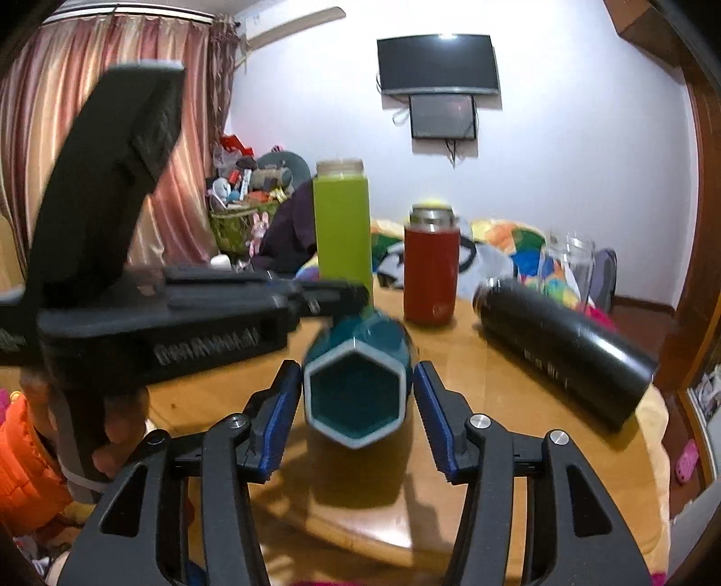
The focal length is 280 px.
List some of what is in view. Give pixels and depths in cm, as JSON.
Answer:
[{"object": "round wooden table", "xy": [531, 409], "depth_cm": 17.2}, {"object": "teal faceted cup", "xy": [356, 401], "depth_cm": 10.6}]

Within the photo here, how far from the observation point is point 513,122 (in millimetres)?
1215

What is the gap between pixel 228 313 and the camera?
74 mm

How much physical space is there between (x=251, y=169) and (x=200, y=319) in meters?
2.157

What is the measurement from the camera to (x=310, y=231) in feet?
3.310

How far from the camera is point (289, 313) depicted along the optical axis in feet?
0.305

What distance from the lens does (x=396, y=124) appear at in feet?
4.969

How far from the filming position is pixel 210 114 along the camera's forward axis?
1654mm

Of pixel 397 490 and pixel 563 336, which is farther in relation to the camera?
pixel 563 336

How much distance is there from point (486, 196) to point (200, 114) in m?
2.166

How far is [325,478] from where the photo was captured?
140 mm

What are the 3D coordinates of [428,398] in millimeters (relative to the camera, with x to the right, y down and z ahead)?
(26, 35, 92)

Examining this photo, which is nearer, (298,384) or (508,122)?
(298,384)

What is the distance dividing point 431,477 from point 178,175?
2.062m

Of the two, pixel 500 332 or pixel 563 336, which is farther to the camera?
pixel 500 332

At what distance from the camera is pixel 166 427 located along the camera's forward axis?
168 mm

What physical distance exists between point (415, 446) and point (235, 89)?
106.19 inches

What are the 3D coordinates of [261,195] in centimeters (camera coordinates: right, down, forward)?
(-61.8, -69.5, 170.8)
